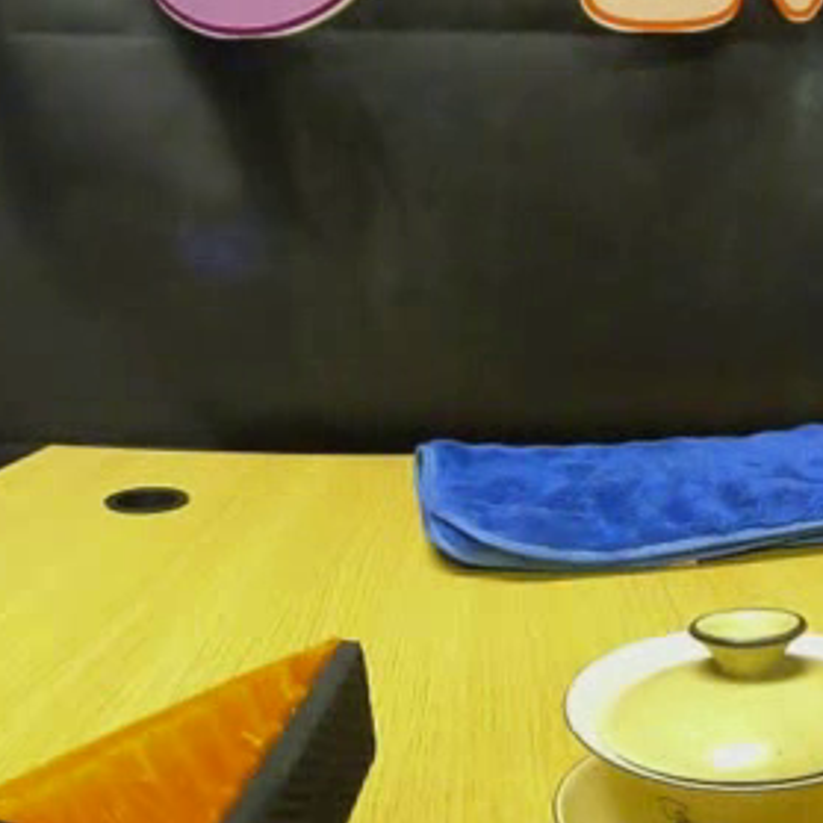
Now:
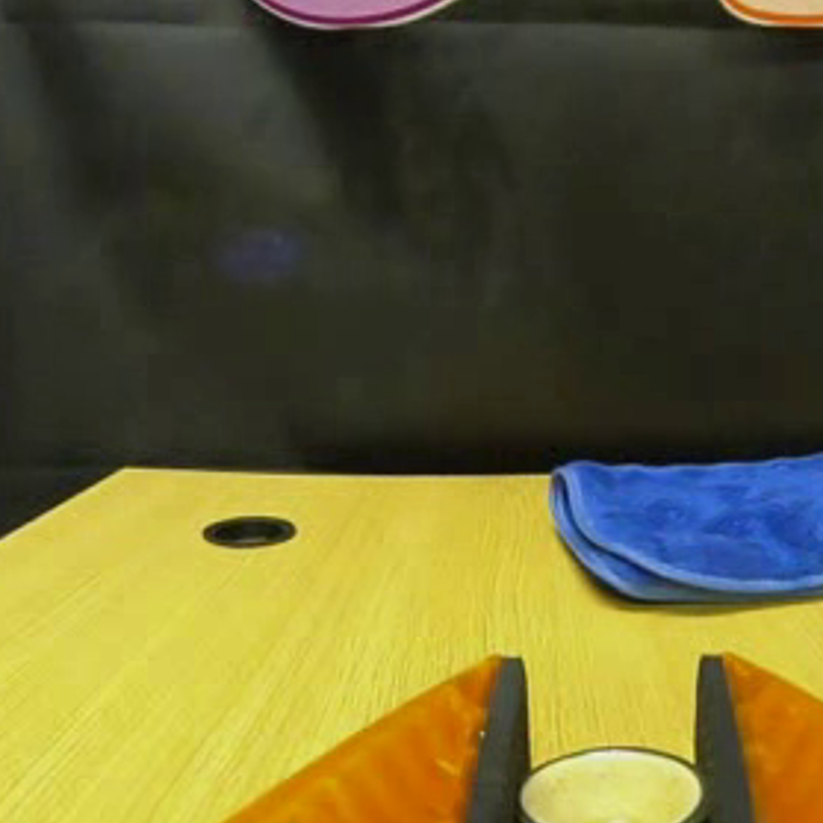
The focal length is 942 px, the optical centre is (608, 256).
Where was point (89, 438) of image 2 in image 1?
[19, 418]
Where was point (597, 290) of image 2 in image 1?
[473, 282]
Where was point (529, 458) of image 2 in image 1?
[409, 439]
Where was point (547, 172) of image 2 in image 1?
[425, 172]
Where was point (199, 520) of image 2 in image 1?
[103, 490]
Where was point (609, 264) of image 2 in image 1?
[484, 257]
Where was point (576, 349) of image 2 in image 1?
[455, 338]
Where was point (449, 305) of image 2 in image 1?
[338, 296]
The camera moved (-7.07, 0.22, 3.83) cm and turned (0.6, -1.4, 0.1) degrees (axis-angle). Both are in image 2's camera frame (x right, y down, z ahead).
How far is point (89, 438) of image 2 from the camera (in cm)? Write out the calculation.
Same point in image 1: (19, 418)
Lens distortion: too large to triangulate
Estimated depth ≈ 58.8 cm
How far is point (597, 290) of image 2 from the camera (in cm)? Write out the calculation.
Same point in image 1: (473, 282)
Lens distortion: small
With the camera's turn undone = (473, 282) rotated by (-0.6, 1.4, -0.1) degrees = (496, 292)
Disparity in x = 496 - 597 = -101 px
Pixels from centre = 496 - 608 = -112 px
Depth = (focal length · move right - pixels from centre · move ahead) / disparity = (942 · (-7.07) - (-112) · 3.83) / (-101) = (-6659.94 - (-428.96)) / (-101) = -6230.98 / (-101) = 61.7 cm
